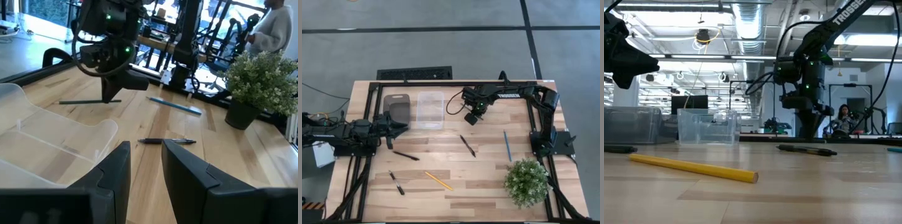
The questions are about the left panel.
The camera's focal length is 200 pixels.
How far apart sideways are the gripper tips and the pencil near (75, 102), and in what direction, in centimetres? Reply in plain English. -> 13.4 cm left, approximately.
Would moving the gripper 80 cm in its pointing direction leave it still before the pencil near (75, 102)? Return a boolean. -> false
